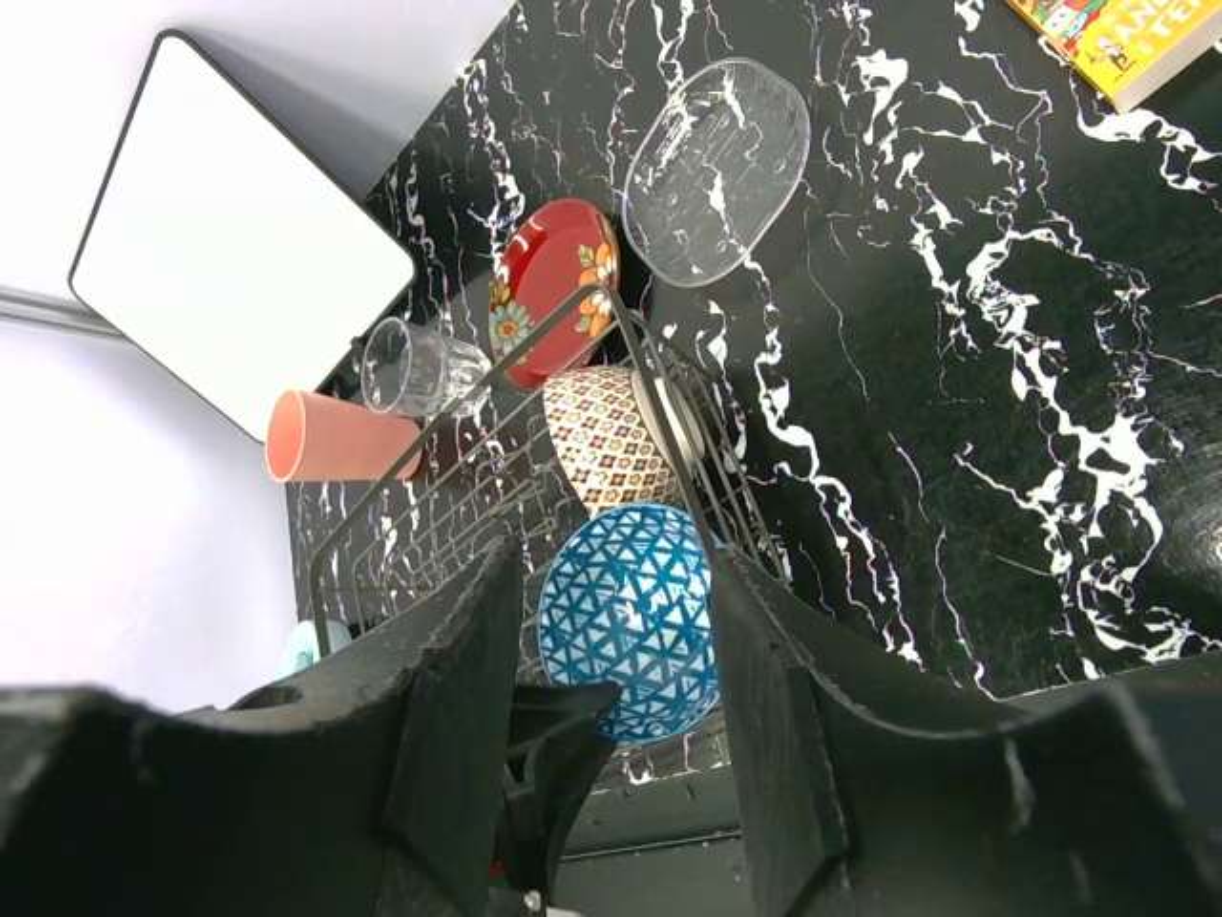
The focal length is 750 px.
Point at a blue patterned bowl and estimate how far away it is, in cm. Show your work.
Pixel: (625, 591)
Edges: (616, 508), (634, 742)
Size in pixels = √((634 - 616)² + (742 - 508)²) = 235 px
Real size ≈ 11.7 cm
Depth = focal length · real size / size in pixels = 750 · 11.7 / 235 = 37.3 cm
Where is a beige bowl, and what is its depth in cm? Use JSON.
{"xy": [613, 459], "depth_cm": 40.5}
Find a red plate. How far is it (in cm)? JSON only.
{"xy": [566, 249], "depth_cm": 61.1}
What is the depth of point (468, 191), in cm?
73.9
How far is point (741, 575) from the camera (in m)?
0.123
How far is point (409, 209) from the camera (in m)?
0.820
